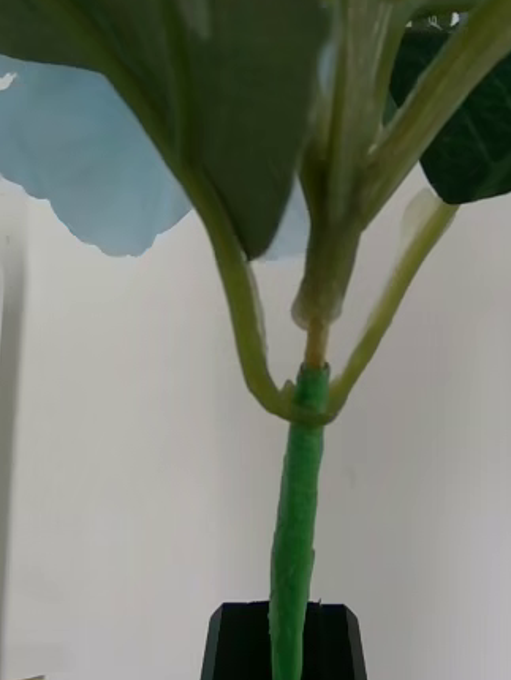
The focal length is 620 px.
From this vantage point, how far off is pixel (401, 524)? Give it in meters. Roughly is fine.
0.47

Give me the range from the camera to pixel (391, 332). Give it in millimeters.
446

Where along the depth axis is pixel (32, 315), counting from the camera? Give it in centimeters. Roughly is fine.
38

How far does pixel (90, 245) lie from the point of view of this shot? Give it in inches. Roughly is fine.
15

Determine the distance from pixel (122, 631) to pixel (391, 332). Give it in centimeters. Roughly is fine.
27

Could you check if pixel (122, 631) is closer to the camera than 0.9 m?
yes

